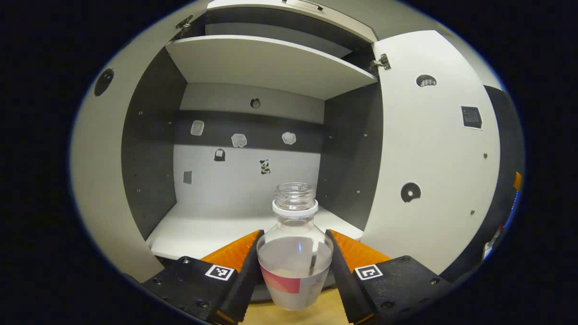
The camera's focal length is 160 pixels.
Question: Is a bottle in the frame?
Answer: Yep.

Question: In this picture, how far from the camera is pixel (x=262, y=172), in mm? A rough figure will do.
Answer: 469 millimeters.

Question: Is pixel (x=397, y=101) more in the foreground than the open cabinet @ (x=256, y=67)?
Answer: Yep.

Question: please estimate depth for pixel (x=207, y=145)
In mm, please. A rough figure will do.
Answer: 401 millimeters.

